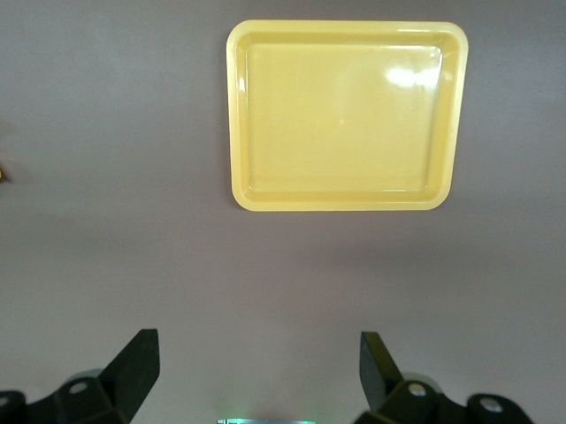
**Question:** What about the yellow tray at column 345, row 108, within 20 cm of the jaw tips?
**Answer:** No

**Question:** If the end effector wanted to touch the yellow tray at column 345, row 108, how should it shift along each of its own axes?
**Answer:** 10.4 cm to the right, 17.6 cm up, 36.9 cm forward

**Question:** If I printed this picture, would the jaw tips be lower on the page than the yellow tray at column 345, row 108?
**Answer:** Yes

